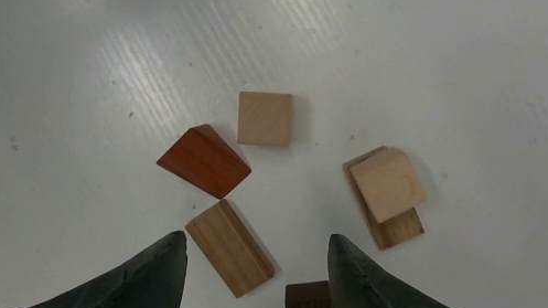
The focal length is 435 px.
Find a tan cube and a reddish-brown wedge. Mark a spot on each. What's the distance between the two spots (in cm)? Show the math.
Tan cube: at (264, 117), depth ≈ 24.5 cm
Reddish-brown wedge: at (203, 160), depth ≈ 25.8 cm
Offset across the image ≈ 4.4 cm
Depth offset = 25.8 - 24.5 = 1.3 cm
Total distance = sqrt(offset across the image^2 + depth offset^2) = sqrt(4.4^2 + 1.3^2) = 4.6 cm
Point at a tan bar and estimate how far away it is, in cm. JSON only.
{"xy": [229, 248], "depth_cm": 27.8}
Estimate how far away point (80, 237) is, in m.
0.30
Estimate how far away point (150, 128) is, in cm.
28.0
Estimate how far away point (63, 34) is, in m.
0.27
